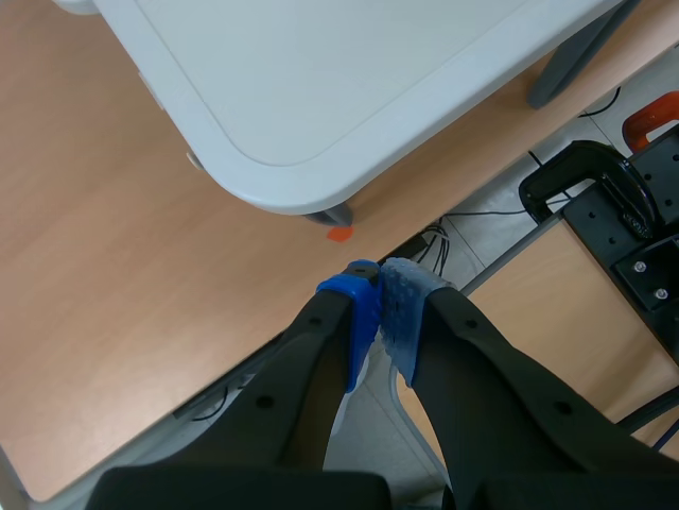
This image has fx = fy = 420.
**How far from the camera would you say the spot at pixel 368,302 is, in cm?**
11.6 centimetres

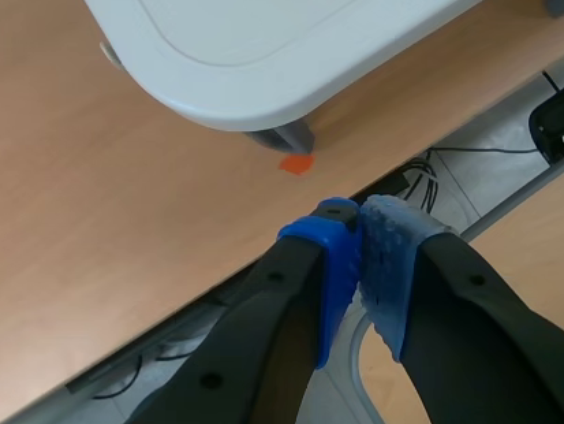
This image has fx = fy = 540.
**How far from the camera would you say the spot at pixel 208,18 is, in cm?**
22.3 centimetres

